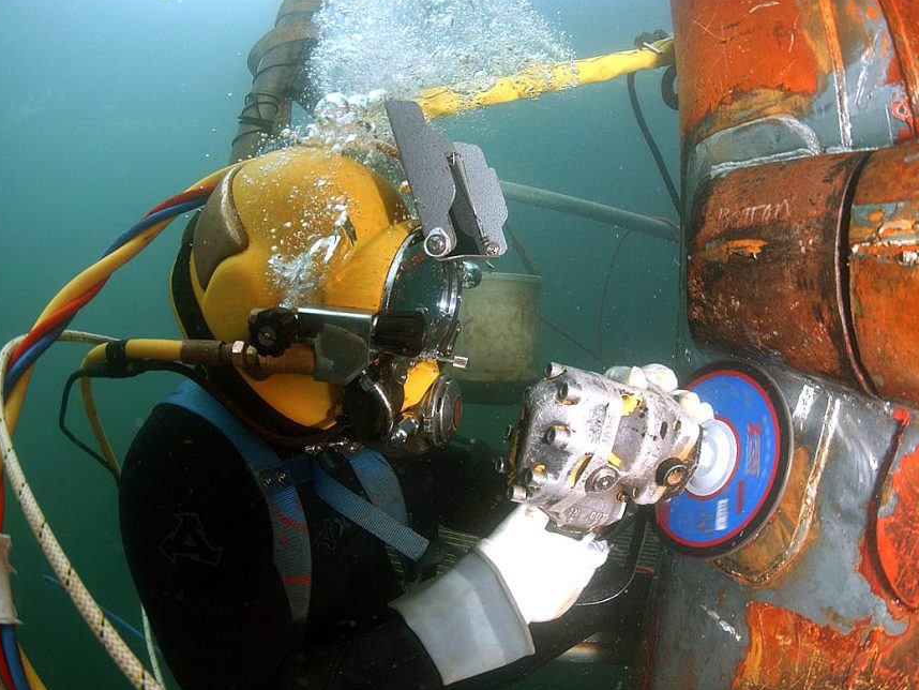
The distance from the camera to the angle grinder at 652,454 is 595 mm.
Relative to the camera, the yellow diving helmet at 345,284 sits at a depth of 705 mm.
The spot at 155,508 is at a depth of 711 mm.
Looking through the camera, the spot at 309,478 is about 763 mm away.
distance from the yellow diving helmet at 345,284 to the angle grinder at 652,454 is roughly 380 mm
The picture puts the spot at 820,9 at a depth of 752 mm.
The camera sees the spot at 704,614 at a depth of 797 mm.
